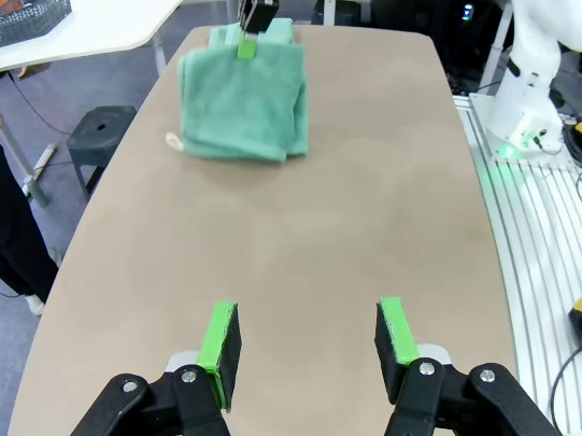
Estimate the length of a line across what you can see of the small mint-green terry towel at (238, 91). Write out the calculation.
Real span ~ 17.8 cm
Edges: (180, 94), (305, 89)
Span in the image = sqrt((305 - 180)**2 + (94 - 89)**2) = 125 px
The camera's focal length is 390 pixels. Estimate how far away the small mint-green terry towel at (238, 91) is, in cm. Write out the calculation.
Depth = focal length * real span / span in the image = 390 * 17.8 / 125 = 55.5 cm
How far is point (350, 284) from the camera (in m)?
0.463
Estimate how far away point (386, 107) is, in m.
0.678
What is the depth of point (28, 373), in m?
0.373
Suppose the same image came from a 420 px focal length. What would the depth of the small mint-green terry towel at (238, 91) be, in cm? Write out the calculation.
Depth = focal length * real span / span in the image = 420 * 17.8 / 125 = 59.8 cm
